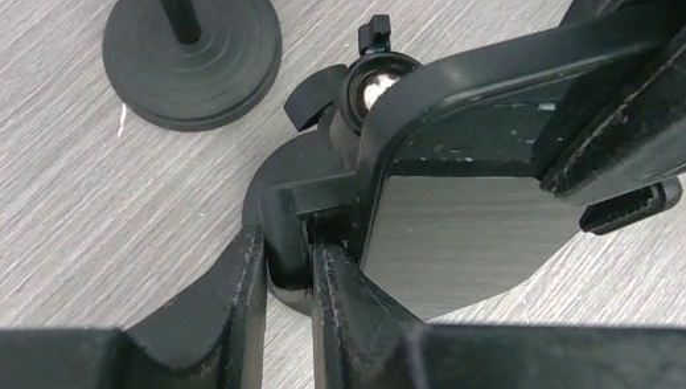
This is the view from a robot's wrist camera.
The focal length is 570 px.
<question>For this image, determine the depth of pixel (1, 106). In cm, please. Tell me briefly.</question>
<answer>That's 34.1 cm.</answer>
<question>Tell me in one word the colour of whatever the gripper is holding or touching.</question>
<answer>Black</answer>
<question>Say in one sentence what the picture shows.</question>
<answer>A dark gripper is at a black object with a curved frame on a grey streaked surface, with a round black base nearby.</answer>
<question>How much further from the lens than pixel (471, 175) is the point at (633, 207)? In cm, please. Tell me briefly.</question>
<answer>4.0 cm more distance.</answer>
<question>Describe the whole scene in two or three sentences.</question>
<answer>Two dark gripper fingers reach in from the bottom of the view, around part of a black object with a curved frame and a rounded base. A separate round black base with a short post stands at the upper left. Both rest on a light grey surface with a streaky, wood-like grain.</answer>
